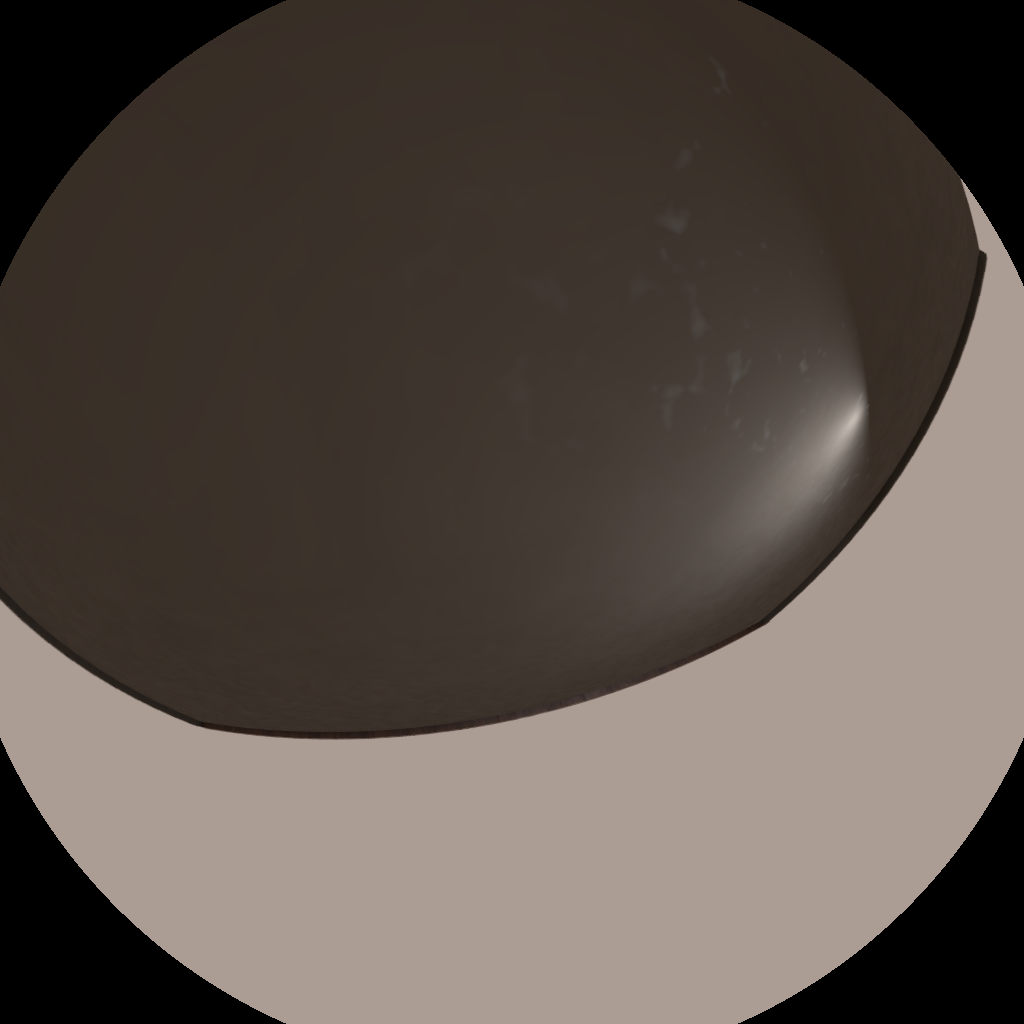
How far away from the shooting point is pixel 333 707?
1.018m

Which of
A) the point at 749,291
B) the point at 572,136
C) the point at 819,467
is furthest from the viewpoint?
the point at 819,467

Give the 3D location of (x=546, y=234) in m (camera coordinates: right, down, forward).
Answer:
(0.029, -0.231, 0.214)

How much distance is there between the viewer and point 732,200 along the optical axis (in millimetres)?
185

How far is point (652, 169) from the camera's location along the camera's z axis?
168 mm

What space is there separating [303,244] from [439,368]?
17.2cm

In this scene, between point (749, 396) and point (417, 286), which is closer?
point (417, 286)

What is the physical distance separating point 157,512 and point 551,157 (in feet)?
2.003

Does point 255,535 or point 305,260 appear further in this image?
point 255,535

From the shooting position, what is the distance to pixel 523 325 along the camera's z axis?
0.898 ft

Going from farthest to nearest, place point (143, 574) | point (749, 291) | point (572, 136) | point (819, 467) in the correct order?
1. point (819, 467)
2. point (143, 574)
3. point (749, 291)
4. point (572, 136)

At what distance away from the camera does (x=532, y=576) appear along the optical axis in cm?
58.3

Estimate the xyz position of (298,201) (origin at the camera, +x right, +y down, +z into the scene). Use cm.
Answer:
(-16.4, -23.8, 14.1)

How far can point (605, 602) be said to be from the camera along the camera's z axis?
0.749 m

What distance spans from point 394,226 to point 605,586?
692mm

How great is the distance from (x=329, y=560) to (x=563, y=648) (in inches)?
28.50

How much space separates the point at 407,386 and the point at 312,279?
0.136 m

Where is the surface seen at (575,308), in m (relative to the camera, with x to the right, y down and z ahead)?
(0.059, -0.188, 0.269)

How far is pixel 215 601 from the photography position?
17.37 inches

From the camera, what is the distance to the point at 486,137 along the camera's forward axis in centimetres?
14.1

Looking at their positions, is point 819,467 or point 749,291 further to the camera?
point 819,467

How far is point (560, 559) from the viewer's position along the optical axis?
1.849ft

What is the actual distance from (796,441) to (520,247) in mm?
626
